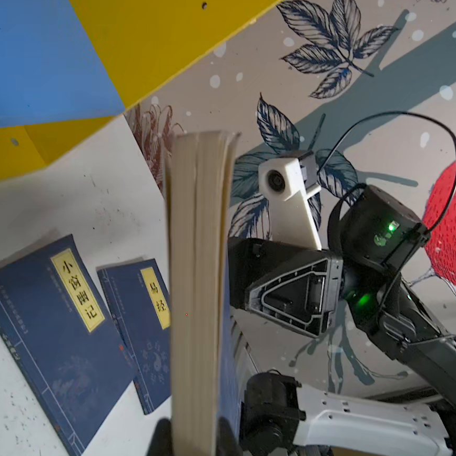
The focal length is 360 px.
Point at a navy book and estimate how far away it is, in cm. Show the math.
Location: (40, 296)
Edges: (20, 258), (101, 424)
Span in pixels = sqrt((101 - 20)**2 + (424 - 258)**2) = 185 px
Physical span ~ 18.4 cm
Depth = focal length * physical span / span in pixels = 360 * 18.4 / 185 = 35.8 cm
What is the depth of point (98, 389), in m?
0.39
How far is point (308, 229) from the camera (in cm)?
32.3
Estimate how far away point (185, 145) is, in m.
0.07
